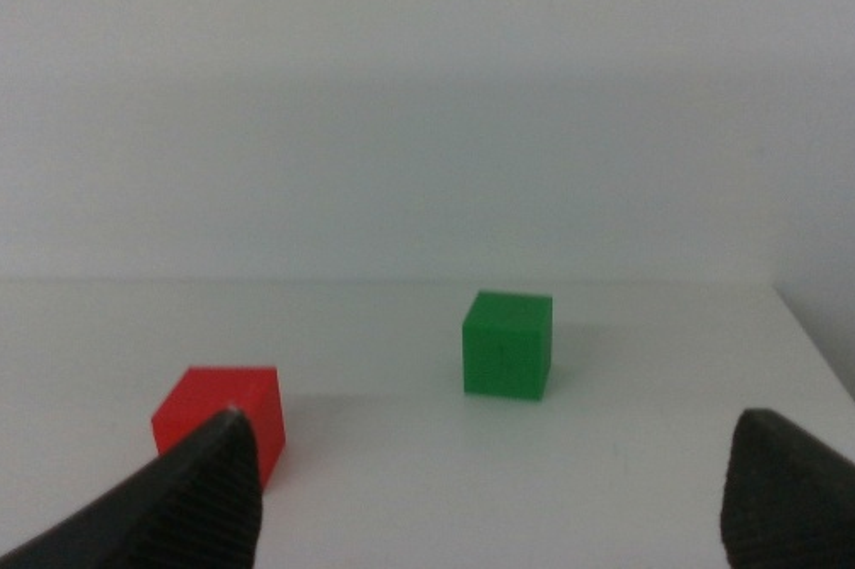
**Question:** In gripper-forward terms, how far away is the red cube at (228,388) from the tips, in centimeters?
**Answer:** roughly 26.5 centimeters

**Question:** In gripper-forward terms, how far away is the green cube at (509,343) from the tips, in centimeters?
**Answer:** roughly 32.9 centimeters

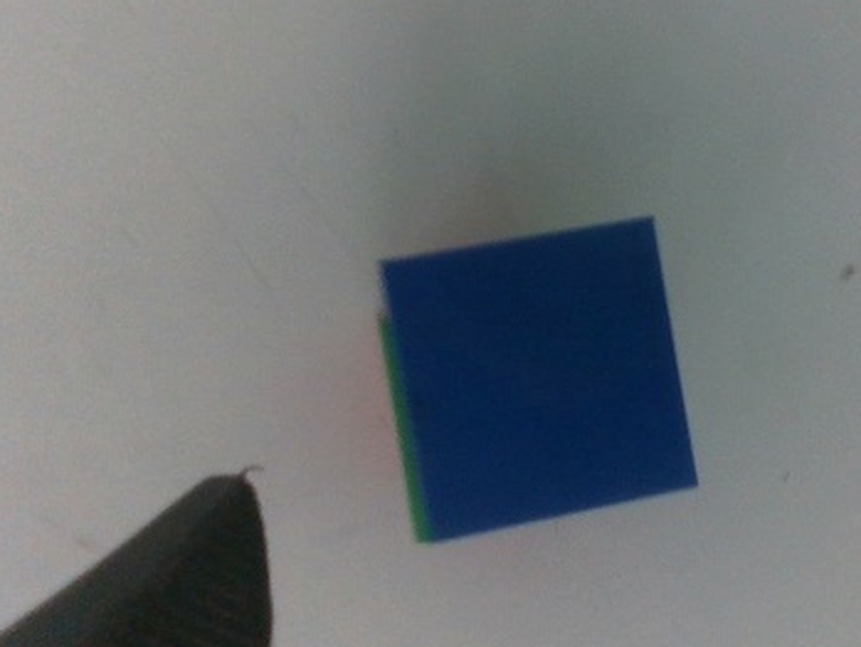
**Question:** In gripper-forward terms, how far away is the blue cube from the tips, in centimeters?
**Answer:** roughly 6.1 centimeters

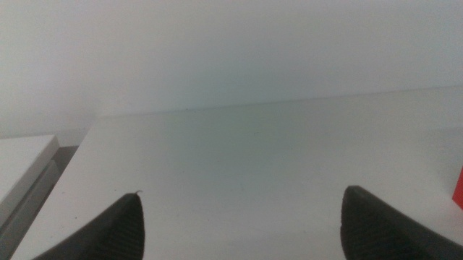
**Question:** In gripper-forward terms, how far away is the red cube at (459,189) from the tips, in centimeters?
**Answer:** roughly 21.6 centimeters

